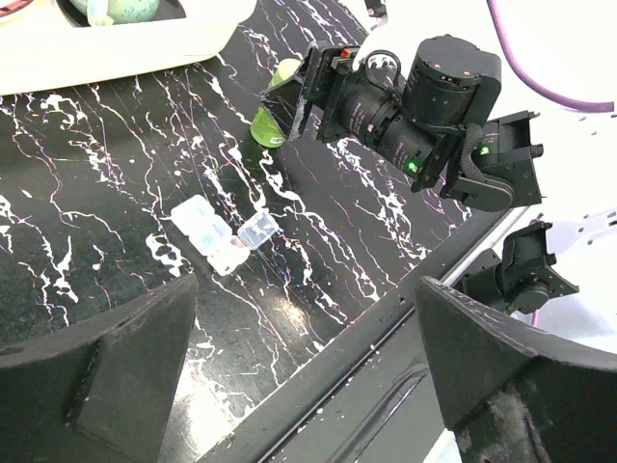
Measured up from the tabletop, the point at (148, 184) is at 0.0 cm.
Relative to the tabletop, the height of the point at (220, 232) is 2.2 cm.
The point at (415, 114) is 21.0 cm above the tabletop.
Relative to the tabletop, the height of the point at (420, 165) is 17.2 cm.
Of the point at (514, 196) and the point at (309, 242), the point at (514, 196) is higher.
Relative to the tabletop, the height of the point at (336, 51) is 18.0 cm.
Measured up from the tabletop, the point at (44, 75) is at 3.0 cm.
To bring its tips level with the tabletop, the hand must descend 25.0 cm.
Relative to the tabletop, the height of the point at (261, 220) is 3.2 cm.
